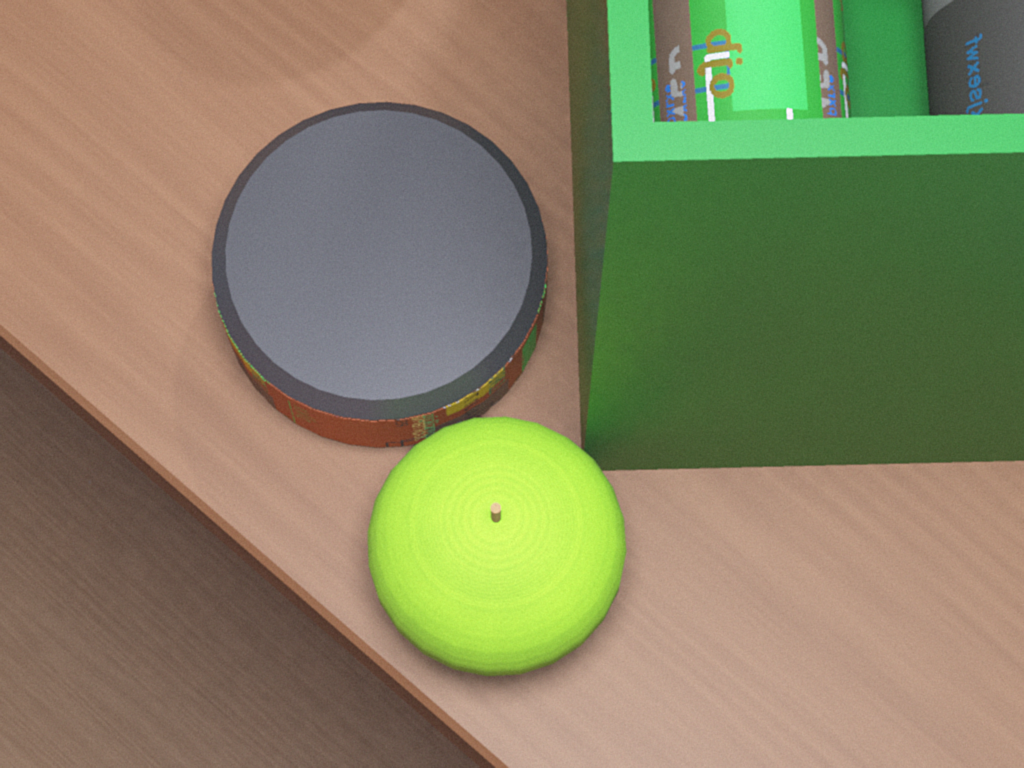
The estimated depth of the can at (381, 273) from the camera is 64.8 cm.
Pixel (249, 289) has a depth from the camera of 64.7 cm.
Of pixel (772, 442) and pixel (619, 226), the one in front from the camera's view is pixel (619, 226).
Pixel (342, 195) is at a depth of 65.4 cm.
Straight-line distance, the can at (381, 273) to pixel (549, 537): 8.6 cm.
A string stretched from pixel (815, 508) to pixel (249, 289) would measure 15.6 cm.
